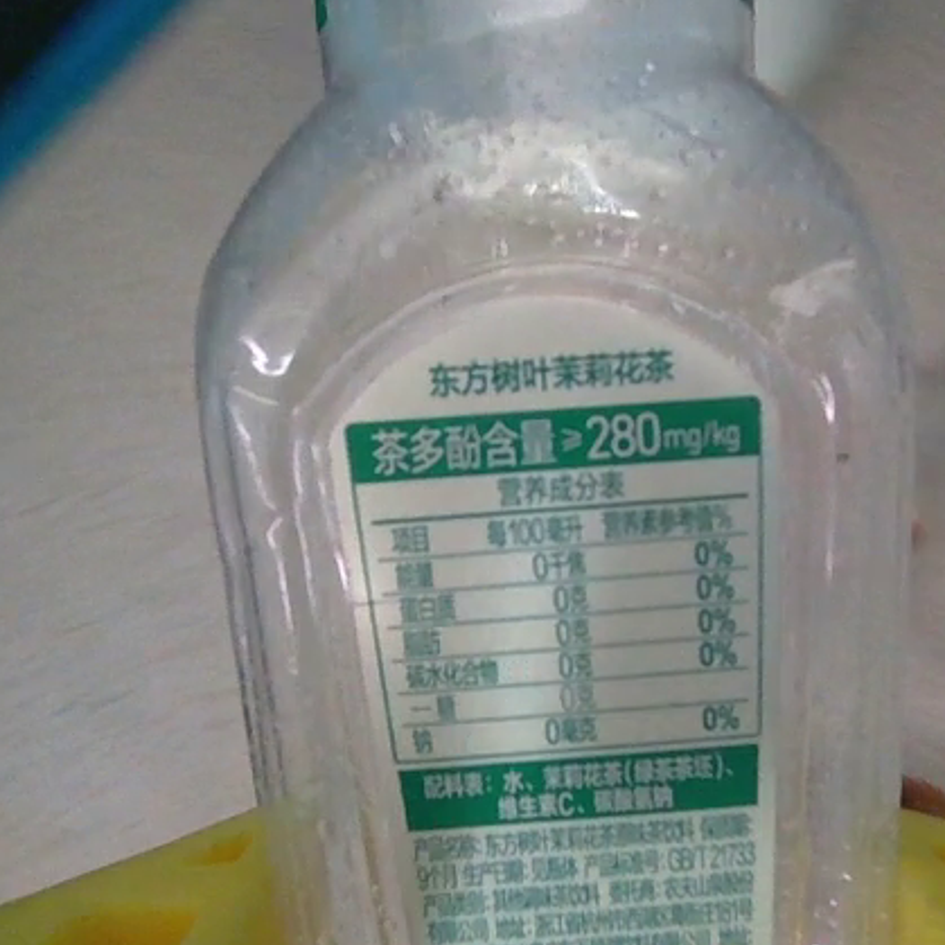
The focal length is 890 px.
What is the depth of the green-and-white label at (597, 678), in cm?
6.6
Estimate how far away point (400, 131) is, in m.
0.066
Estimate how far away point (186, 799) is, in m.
0.358
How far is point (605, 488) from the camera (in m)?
0.062
